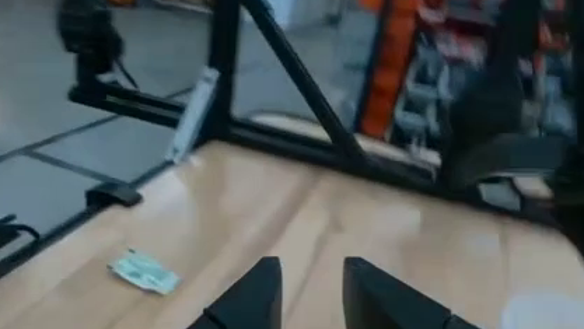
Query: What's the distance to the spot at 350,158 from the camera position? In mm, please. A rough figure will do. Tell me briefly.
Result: I'd estimate 662 mm.
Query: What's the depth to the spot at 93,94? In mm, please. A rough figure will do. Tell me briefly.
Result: 767 mm from the camera.
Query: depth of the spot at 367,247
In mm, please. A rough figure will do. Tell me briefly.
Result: Looks like 491 mm.
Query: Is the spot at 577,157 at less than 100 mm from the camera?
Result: no
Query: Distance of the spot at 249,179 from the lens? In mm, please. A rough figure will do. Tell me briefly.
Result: Close to 594 mm.
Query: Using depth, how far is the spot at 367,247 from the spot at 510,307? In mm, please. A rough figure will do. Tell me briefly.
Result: It's about 168 mm.
